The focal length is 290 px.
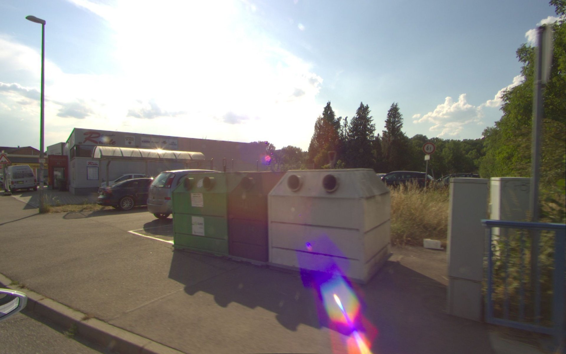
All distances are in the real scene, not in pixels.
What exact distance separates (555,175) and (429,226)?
3.88m

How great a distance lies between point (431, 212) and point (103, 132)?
2324 centimetres

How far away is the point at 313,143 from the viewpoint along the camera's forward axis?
45.2m

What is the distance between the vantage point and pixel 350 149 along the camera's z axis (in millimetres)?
39945

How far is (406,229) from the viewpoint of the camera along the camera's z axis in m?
6.38

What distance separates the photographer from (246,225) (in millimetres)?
4666

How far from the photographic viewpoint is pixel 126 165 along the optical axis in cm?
2313

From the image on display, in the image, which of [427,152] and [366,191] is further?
[427,152]

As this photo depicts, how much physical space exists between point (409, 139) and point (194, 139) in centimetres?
3325

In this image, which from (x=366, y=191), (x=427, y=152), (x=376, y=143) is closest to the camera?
(x=366, y=191)

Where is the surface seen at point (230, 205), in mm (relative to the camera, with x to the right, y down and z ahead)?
(-868, 363, 4795)

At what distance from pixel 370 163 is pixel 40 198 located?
33039 mm

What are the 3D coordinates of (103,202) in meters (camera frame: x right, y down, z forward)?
(-7.87, 0.84, 12.70)

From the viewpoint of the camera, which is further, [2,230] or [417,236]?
[2,230]

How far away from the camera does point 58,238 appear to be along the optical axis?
6980 millimetres

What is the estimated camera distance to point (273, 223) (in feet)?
14.3

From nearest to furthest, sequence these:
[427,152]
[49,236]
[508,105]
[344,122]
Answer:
[49,236] < [427,152] < [508,105] < [344,122]

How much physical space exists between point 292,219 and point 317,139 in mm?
41422

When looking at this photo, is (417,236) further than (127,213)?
No

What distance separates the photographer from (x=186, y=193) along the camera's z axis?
17.9ft

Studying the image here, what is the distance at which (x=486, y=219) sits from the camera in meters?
2.81

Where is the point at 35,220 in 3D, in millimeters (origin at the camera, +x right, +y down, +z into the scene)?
(-8858, 1295, 10350)

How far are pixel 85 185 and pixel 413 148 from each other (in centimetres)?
4096
